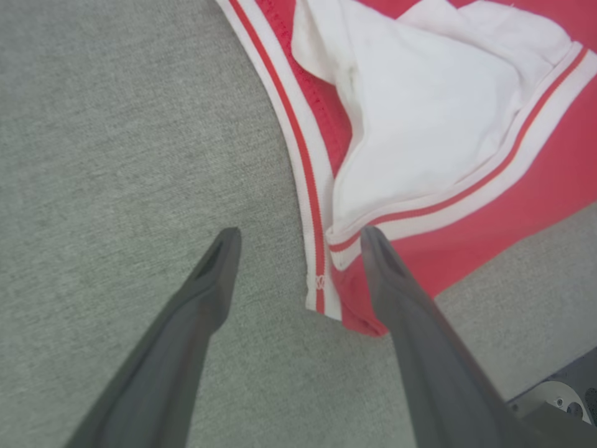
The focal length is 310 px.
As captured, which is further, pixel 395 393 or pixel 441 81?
pixel 395 393

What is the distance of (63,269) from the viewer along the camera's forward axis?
5.07 inches

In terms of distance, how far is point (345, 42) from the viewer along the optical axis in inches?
4.49

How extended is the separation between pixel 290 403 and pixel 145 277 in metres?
0.084

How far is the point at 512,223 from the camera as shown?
13.7 centimetres

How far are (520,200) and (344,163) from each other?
8.8 centimetres

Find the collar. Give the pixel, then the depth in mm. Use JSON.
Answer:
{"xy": [305, 162], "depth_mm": 132}

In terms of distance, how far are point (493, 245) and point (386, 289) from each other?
92 mm

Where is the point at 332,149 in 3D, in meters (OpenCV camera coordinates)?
(0.015, -0.033, 0.131)

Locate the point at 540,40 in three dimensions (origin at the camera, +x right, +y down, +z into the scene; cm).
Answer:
(12.0, -9.1, 13.7)

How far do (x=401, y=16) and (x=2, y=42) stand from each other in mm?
186

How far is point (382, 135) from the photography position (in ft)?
0.381

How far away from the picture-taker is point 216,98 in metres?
0.137

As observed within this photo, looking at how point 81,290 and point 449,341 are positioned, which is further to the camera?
point 81,290

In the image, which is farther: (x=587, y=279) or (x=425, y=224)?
(x=587, y=279)

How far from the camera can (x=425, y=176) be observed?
0.123 m

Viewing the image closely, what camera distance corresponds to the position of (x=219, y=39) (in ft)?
0.460

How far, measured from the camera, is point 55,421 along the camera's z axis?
12.7cm
